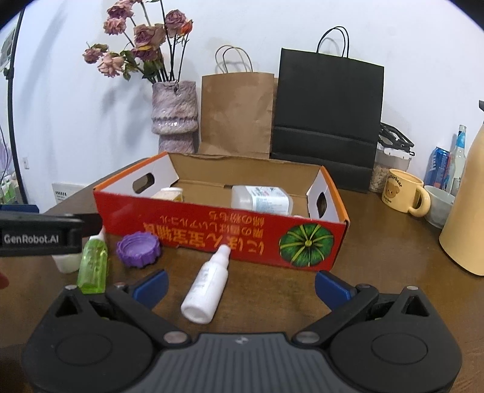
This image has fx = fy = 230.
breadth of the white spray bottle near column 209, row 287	0.03 meters.
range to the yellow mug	0.40 meters.
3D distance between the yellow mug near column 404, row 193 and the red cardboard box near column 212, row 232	0.42 meters.
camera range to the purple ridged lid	0.25 meters.
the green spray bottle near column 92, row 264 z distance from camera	0.19 meters.
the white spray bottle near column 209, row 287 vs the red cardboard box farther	The red cardboard box.
